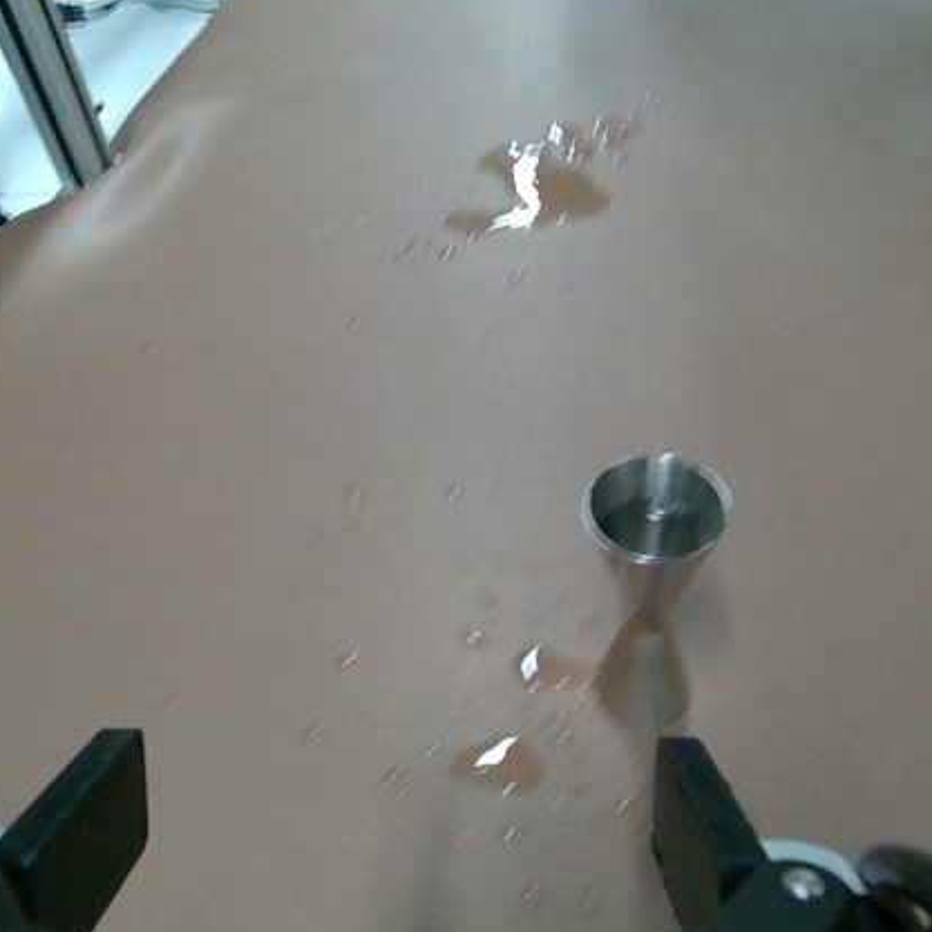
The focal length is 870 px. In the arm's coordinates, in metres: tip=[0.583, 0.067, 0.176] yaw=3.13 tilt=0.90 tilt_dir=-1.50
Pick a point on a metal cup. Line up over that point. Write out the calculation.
Metal cup: pixel (660, 508)
Where the gripper would land: below the image
Error right in the image ~ 0.075 m
Error up in the image ~ 0.135 m
Image right, in the arm's axes = (cos(yaw), sin(yaw)) = (cos(3.13), sin(3.13)) = (-1.000, 0.012)
Image up, in the arm's axes = (-sin(yaw), cos(yaw)) = (-0.012, -1.000)
Move = error right * image right + error up * image up = 0.075 * (-1.000, 0.012) + 0.135 * (-0.012, -1.000) = (-0.077, -0.134) m
New position = tip + move = (0.583, 0.067) + (-0.077, -0.134) = (0.506, -0.067) m
Length of the move = sqrt((-0.077)**2 + (-0.134)**2) = 0.155 m
Already lined up (within 0.02 m)? 0.155 >= 0.02, so no
